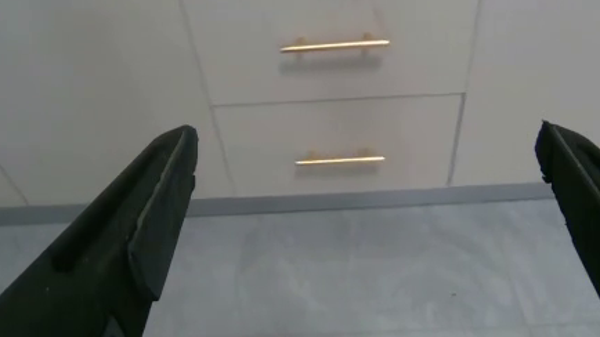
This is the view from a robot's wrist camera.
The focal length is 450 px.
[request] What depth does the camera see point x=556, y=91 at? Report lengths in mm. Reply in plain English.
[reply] About 690 millimetres from the camera.
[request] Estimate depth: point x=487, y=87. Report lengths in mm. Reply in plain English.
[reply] 693 millimetres from the camera.
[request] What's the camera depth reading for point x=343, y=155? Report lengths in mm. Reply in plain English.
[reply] I'd estimate 801 millimetres.
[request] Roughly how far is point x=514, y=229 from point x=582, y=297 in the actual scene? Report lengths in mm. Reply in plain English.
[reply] It comes to 163 millimetres.
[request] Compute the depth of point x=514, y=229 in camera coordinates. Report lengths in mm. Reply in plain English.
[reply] 860 millimetres.
